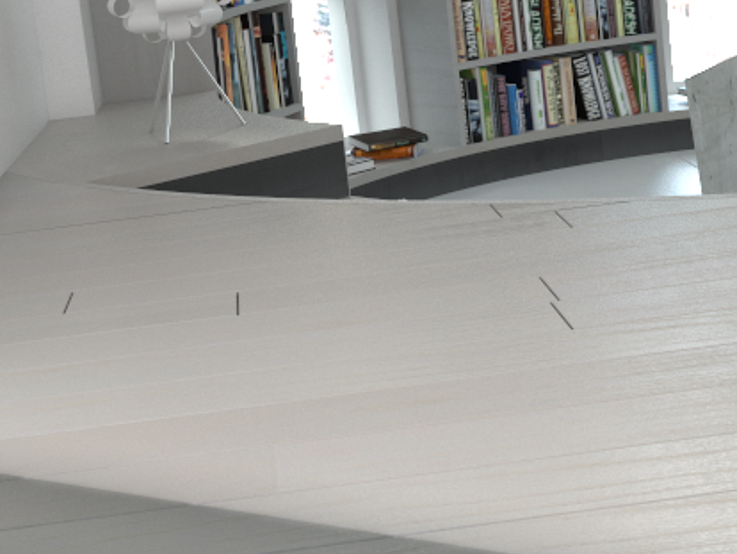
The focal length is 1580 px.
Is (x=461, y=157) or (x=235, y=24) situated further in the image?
(x=461, y=157)

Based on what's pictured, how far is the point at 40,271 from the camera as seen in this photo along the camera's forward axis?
2478 mm

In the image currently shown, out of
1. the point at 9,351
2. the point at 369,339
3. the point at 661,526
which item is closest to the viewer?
the point at 661,526

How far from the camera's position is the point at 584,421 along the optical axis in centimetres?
154

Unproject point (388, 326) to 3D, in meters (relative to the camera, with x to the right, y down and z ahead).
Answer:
(0.02, 0.06, 1.94)

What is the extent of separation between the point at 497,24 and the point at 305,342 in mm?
4683

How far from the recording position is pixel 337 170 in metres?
3.70

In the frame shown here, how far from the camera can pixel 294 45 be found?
221 inches

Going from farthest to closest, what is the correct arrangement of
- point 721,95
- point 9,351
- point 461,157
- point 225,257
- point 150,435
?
point 461,157, point 721,95, point 225,257, point 9,351, point 150,435

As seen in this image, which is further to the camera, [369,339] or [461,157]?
[461,157]

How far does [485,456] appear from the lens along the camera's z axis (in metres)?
1.48

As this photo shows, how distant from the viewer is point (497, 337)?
6.06 feet

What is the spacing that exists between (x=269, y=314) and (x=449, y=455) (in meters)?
0.62

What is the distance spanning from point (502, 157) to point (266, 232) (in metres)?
4.00

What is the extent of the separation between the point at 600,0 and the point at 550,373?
16.6 feet

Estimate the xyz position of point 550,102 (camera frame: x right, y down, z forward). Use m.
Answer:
(0.76, -0.73, 6.56)

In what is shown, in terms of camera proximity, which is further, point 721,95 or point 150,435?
point 721,95

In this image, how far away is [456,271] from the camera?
2177 millimetres

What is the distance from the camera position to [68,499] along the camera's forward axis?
1487mm

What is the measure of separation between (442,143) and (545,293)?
449cm

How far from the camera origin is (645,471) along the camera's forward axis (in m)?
1.40

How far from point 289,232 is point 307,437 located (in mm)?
1002

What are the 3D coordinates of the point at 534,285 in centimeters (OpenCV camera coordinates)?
(21, 1, 205)
